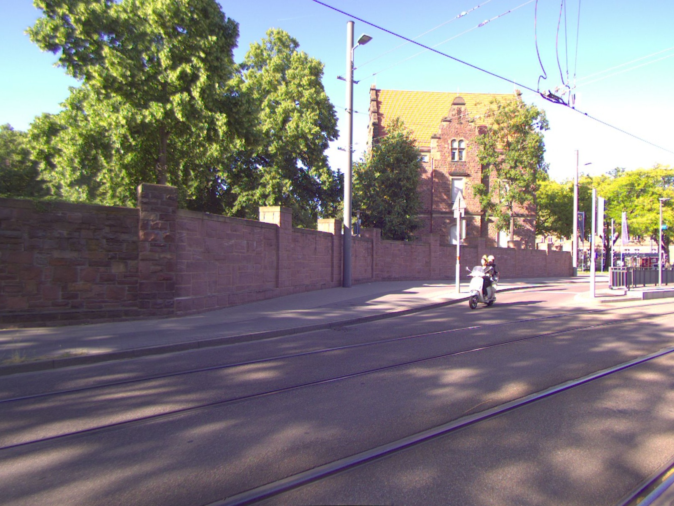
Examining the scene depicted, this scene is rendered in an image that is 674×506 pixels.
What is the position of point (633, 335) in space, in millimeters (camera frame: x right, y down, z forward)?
(5844, 1568, 7972)

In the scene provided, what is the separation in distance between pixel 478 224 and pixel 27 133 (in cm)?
3833

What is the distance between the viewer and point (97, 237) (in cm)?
853

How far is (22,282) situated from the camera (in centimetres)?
791

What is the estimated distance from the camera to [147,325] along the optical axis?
793 cm

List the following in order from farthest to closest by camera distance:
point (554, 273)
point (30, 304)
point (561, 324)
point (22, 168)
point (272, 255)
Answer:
point (22, 168) → point (554, 273) → point (272, 255) → point (561, 324) → point (30, 304)

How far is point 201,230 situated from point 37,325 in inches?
143

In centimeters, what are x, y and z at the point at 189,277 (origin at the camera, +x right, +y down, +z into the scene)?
(-339, 55, 968)

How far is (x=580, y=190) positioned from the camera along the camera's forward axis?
2156 inches

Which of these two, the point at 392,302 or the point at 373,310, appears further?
the point at 392,302

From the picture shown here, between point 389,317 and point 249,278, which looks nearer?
point 389,317

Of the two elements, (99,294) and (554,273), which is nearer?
(99,294)

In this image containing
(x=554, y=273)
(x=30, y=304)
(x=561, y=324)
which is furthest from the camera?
(x=554, y=273)

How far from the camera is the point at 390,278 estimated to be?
69.1 feet

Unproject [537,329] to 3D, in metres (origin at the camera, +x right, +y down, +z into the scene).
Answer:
(4.25, 1.57, 8.64)

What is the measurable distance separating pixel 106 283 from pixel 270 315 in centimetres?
338

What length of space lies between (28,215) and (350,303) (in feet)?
24.4

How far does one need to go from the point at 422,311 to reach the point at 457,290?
6.15 m

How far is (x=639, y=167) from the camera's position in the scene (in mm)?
47005

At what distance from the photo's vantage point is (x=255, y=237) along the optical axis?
12033mm

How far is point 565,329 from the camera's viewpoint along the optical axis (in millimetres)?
8824

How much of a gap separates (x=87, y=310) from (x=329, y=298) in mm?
6249

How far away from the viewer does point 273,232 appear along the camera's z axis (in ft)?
42.4
